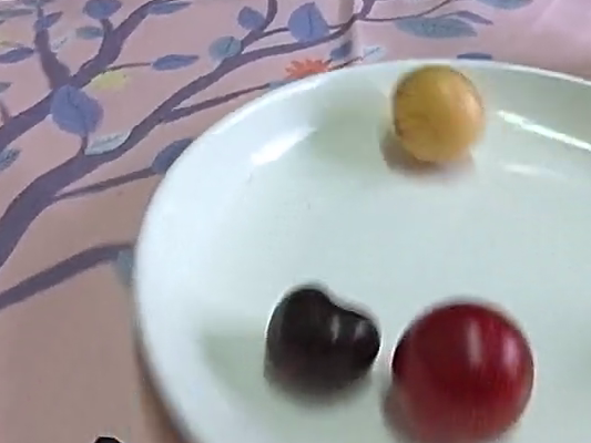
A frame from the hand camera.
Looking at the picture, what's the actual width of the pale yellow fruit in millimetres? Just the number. 39
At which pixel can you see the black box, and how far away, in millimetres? no black box in view
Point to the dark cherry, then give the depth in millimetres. (322, 339), 187 mm
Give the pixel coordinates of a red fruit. (462, 372)
